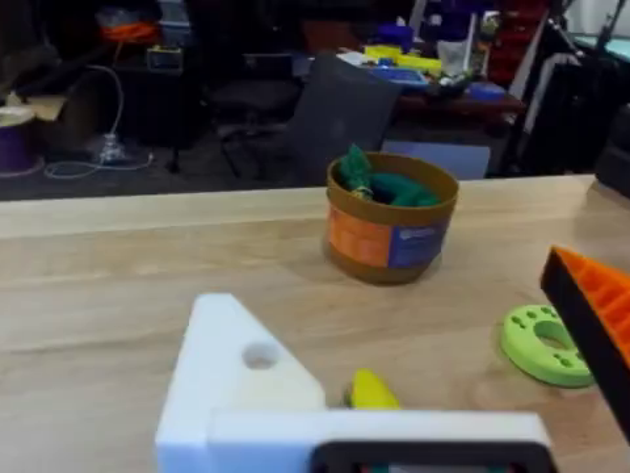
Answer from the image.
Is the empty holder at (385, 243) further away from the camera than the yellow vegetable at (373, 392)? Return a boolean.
true

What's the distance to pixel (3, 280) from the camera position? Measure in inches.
18.5

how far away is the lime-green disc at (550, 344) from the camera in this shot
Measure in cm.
43.9

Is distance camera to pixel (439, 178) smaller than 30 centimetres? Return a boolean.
false

